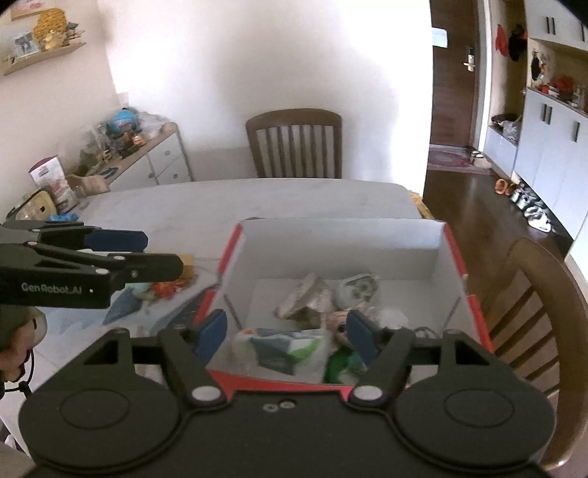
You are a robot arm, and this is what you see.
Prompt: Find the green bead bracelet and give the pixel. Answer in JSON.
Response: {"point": null}

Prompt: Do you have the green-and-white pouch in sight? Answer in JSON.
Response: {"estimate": true}

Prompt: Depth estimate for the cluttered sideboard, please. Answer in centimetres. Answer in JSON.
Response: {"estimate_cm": 109.3}

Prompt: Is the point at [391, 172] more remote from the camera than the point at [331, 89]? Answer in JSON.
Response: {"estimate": true}

